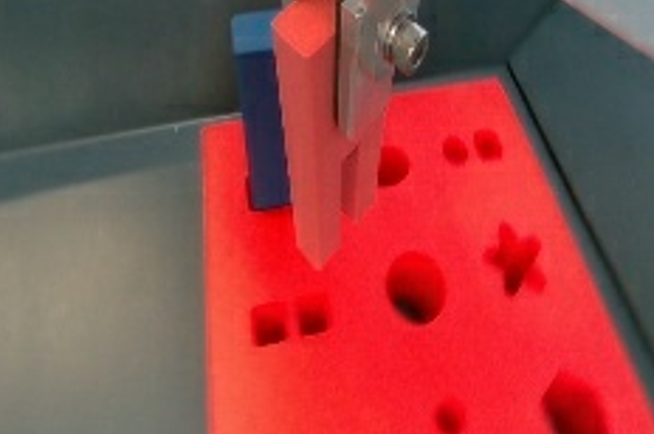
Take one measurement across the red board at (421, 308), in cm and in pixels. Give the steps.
Actual span ~ 23.1 cm
Endpoints: (208, 313), (602, 304)
Span in the image = sqrt((602 - 208)**2 + (313 - 304)**2) = 394 px
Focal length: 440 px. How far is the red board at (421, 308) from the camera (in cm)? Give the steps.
Depth = focal length * actual span / span in the image = 440 * 23.1 / 394 = 25.8 cm
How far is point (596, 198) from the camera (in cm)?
33.8
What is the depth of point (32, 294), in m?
0.302
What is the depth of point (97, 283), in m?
0.308
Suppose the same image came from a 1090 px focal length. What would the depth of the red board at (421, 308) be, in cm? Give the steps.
Depth = focal length * actual span / span in the image = 1090 * 23.1 / 394 = 63.9 cm
